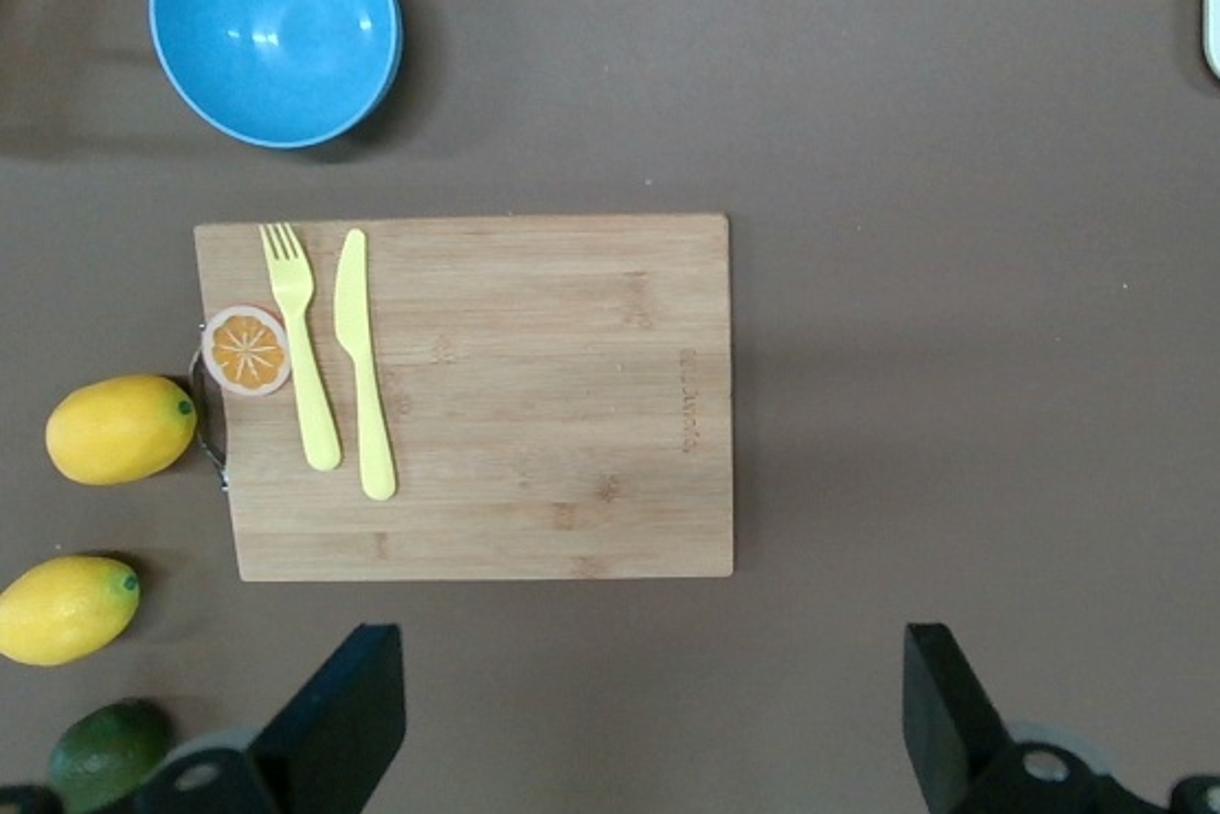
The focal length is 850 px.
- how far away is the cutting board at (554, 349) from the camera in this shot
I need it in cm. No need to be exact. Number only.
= 53
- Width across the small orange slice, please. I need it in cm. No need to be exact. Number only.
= 5
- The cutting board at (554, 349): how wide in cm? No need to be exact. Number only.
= 32
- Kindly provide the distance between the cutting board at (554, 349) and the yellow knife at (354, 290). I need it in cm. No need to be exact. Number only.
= 13
